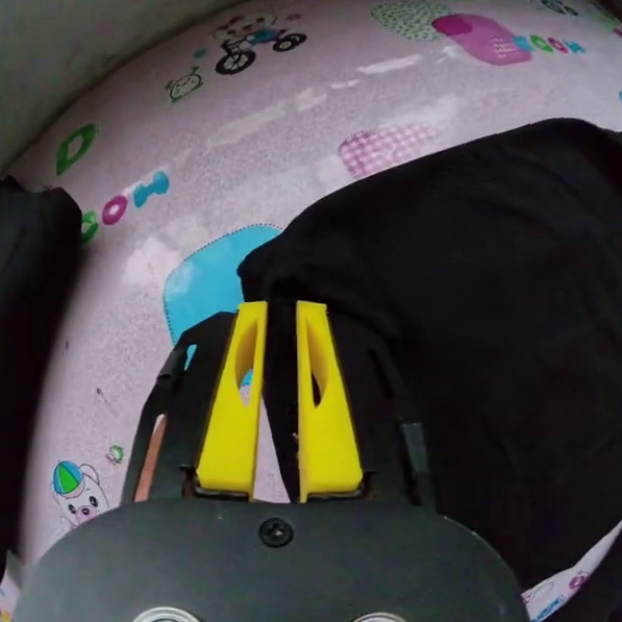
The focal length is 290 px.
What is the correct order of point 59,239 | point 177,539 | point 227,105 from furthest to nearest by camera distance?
1. point 227,105
2. point 59,239
3. point 177,539

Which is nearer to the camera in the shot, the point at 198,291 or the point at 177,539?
the point at 177,539

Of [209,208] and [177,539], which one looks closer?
[177,539]

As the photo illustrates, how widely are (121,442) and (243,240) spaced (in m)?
0.208

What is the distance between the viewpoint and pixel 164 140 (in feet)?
0.841

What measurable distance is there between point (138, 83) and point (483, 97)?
0.428 m

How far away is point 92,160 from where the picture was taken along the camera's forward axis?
0.890 ft

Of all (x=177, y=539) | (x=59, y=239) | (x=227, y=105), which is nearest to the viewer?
(x=177, y=539)

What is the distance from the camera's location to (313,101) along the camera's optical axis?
0.783ft

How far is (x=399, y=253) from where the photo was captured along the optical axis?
0.209m

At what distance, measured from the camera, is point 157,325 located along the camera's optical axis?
0.222 meters

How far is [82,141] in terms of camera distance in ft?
0.930

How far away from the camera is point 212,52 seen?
0.275 metres

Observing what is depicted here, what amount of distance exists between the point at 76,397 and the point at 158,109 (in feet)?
1.103

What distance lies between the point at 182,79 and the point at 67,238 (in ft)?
0.789

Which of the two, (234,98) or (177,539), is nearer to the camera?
(177,539)

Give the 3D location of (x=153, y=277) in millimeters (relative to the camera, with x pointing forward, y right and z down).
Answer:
(229, -136, -30)

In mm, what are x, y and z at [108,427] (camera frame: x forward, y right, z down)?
(212, -180, 108)

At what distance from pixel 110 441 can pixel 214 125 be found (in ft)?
1.056

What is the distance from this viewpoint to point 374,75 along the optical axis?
0.237 m

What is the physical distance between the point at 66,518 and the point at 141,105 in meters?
0.511

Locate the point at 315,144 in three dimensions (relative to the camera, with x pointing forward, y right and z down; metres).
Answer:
(0.230, 0.007, -0.143)

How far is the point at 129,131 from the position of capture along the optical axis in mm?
269
